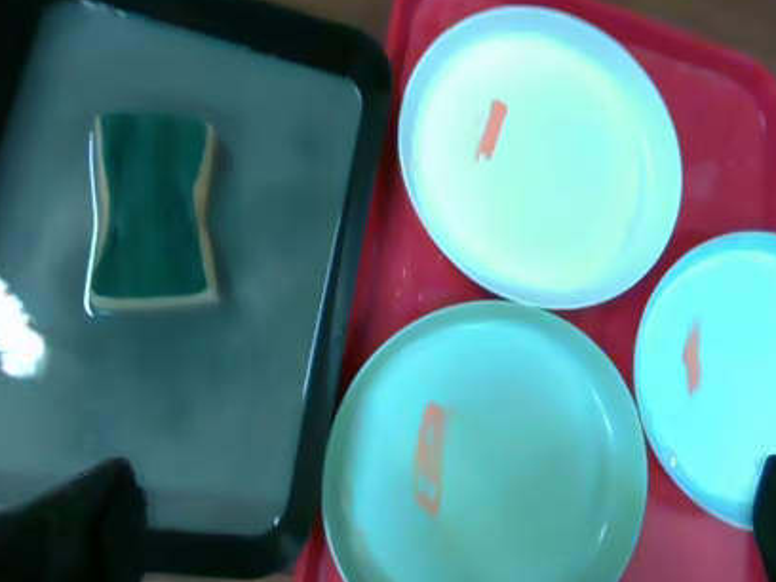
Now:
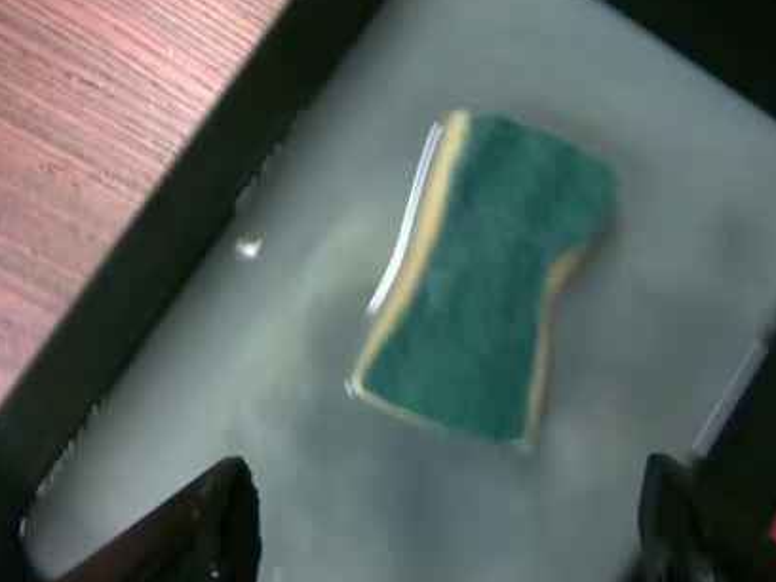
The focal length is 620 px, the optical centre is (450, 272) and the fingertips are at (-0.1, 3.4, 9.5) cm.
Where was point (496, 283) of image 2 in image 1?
[152, 206]
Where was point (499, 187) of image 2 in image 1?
[134, 154]
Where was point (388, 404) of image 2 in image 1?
[114, 299]
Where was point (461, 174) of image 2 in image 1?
[108, 154]
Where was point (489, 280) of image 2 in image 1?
[148, 206]
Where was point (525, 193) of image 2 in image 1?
[151, 152]
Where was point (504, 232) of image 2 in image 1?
[148, 178]
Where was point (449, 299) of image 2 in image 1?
[129, 227]
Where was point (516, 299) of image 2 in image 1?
[170, 211]
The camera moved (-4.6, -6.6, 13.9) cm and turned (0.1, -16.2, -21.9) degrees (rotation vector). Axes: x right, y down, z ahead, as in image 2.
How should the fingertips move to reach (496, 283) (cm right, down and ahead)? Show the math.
Same point in image 1: (152, 206)
Lens distortion: small
Without the rotation = (152, 206) rotated by (-0.1, 16.2, 21.9) degrees = (384, 146)
Parallax in y = 146 - 283 = -137 px
Pixels from centre = 146 - 272 = -126 px
Depth = (focal length * move down - pixels from centre * move ahead) / parallax = (620 * (-6.6) - (-126) * 13.9) / (-137) = (-4092 - (-1751.4)) / (-137) = -2340.6 / (-137) = 17.1 cm
Right of the camera = (x - centre x) * depth / focal length = (496 - 450) * 17.1 / 620 = 1.3 cm
Down from the camera = (y - centre y) * depth / focal length = (283 - 272) * 17.1 / 620 = 0.3 cm
Offset = (right, down, depth) - fingertips = (1.3, 0.3, 17.1) - (-0.1, 3.4, 9.5) = (1.4, -3.1, 7.6) cm
Between the fingers? no
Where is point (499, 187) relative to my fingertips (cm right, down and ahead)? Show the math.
Same point in image 1: (134, 154)
Lens distortion: small
Without the rotation = (134, 154) rotated by (-0.1, 16.2, 21.9) degrees = (387, 96)
Parallax in x = 387 - 499 = -112 px
Pixels from centre = 387 - 450 = -63 px
Depth = (focal length * move right - pixels from centre * move ahead) / parallax = (620 * (-4.6) - (-63) * 13.9) / (-112) = (-2852 - (-875.7)) / (-112) = -1976.3 / (-112) = 17.6 cm
Right of the camera = (x - centre x) * depth / focal length = (499 - 450) * 17.6 / 620 = 1.4 cm
Down from the camera = (y - centre y) * depth / focal length = (187 - 272) * 17.6 / 620 = -2.4 cm
Offset = (right, down, depth) - fingertips = (1.4, -2.4, 17.6) - (-0.1, 3.4, 9.5) = (1.5, -5.8, 8.1) cm
Between the fingers? no
